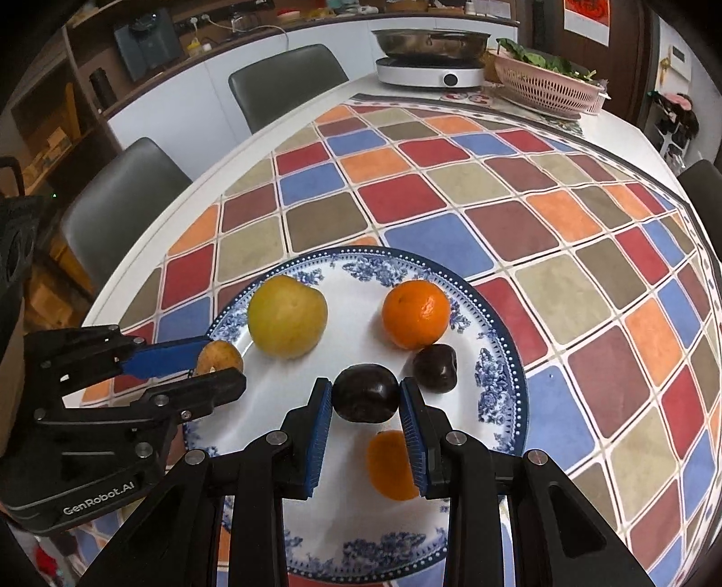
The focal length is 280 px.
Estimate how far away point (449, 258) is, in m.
0.200
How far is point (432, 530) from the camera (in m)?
0.104
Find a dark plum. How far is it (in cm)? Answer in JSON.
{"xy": [364, 394], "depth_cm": 11.3}
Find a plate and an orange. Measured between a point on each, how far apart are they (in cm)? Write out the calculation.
Plate: at (349, 534), depth ~ 11.2 cm
Orange: at (417, 310), depth ~ 14.3 cm
Difference across the image ~ 12.3 cm
Depth difference = 14.3 - 11.2 = 3.1 cm
Straight-line distance = sqrt(difference across the image**2 + depth difference**2) = sqrt(12.3**2 + 3.1**2) = 12.7 cm
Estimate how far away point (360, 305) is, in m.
0.185
